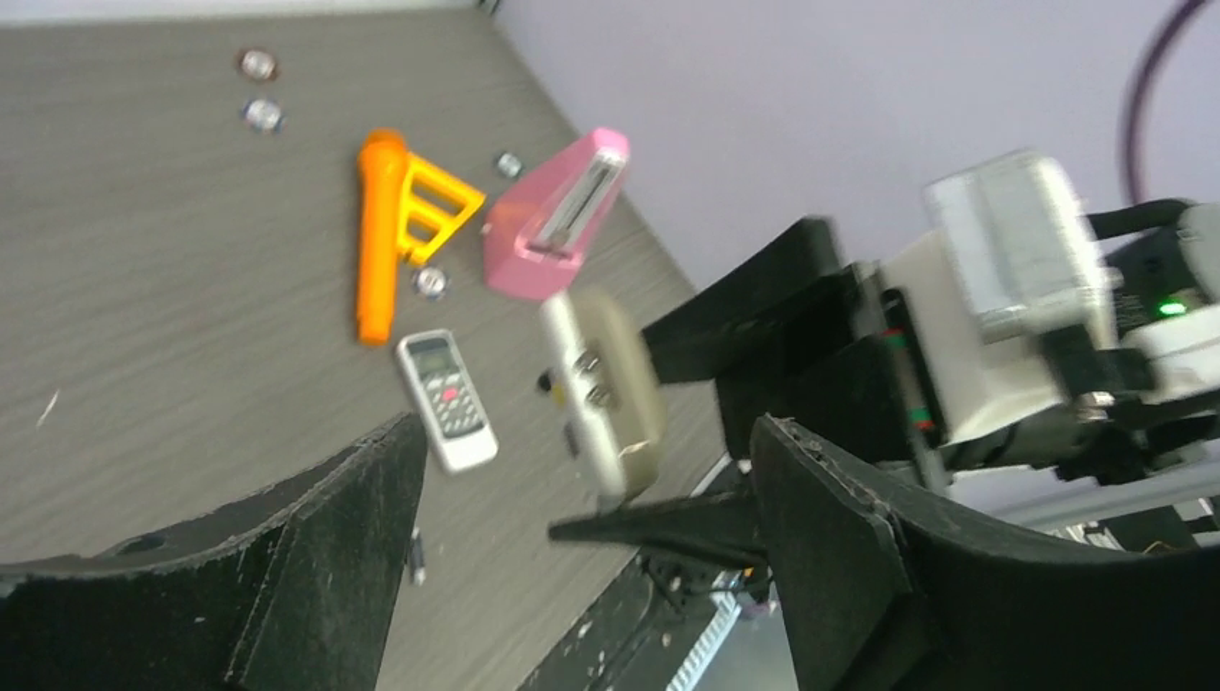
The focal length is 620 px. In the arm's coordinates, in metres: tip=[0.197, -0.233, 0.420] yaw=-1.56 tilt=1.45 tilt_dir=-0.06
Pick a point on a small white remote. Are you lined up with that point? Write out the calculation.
Small white remote: at (448, 421)
Spot straight below the gripper: (292, 630)
Offset right in the image ≈ 0.086 m
Offset up in the image ≈ 0.181 m
Image right, in the arm's axes = (cos(yaw), sin(yaw)) = (cos(-1.56), sin(-1.56)) = (0.011, -1.000)
Image up, in the arm's axes = (-sin(yaw), cos(yaw)) = (1.000, 0.011)
Move = offset right × image right + offset up × image up = 0.086 × (0.011, -1.000) + 0.181 × (1.000, 0.011) = (0.182, -0.084) m
Goal = tip + move = (0.197, -0.233) + (0.182, -0.084) = (0.379, -0.317) m
Distance to move = √(0.182² + (-0.084)²) = 0.200 m
Lined up (within 0.02 m)? 0.200 ≥ 0.02, so no
